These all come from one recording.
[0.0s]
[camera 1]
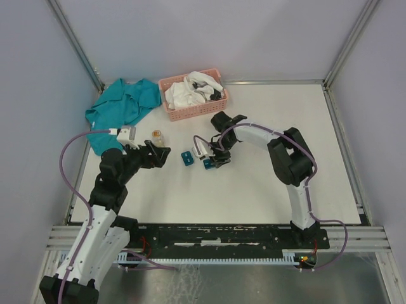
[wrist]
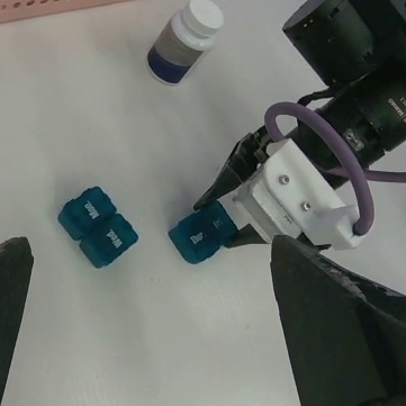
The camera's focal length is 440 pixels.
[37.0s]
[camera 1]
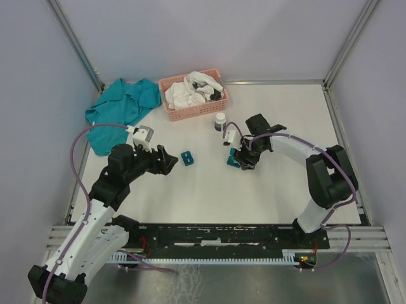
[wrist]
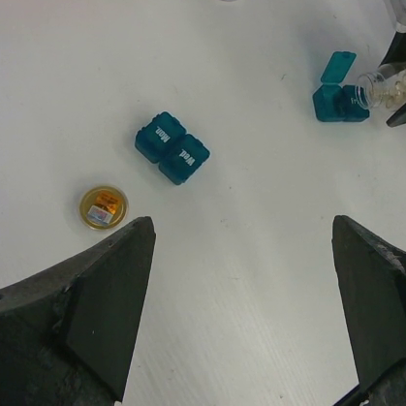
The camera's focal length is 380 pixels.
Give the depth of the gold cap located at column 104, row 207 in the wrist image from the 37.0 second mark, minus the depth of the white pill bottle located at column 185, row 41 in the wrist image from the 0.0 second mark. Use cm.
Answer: -12.2 cm
